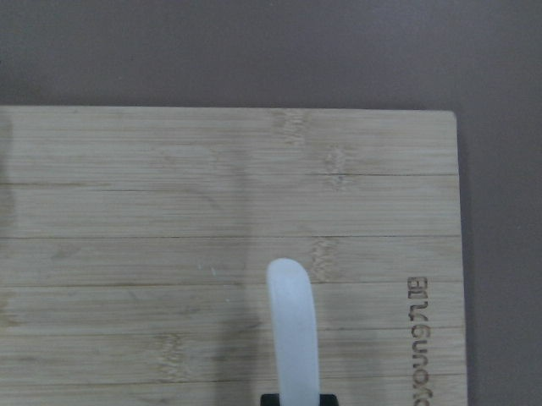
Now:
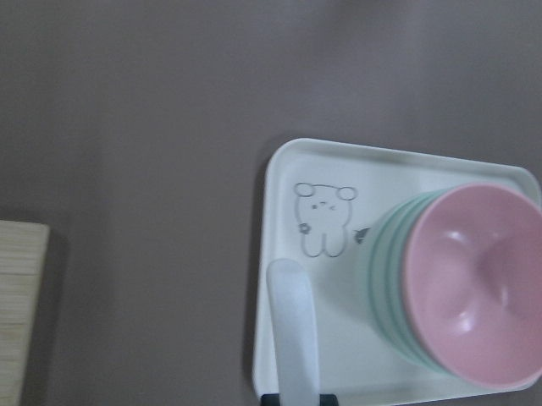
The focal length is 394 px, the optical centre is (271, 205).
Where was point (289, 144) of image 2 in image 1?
out of view
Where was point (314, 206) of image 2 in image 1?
out of view
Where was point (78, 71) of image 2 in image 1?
out of view
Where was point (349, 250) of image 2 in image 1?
out of view
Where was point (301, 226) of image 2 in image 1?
out of view
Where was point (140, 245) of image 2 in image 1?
out of view
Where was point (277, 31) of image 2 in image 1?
out of view
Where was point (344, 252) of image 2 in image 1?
out of view
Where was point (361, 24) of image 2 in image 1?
out of view
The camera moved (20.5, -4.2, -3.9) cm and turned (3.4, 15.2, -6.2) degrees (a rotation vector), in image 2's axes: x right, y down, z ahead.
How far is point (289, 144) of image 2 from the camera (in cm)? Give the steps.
Same point in image 1: out of view, so can't triangulate
Estimated depth ~ 33.3 cm
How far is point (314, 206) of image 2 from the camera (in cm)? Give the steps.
Same point in image 1: out of view, so can't triangulate
Estimated depth ~ 34.2 cm
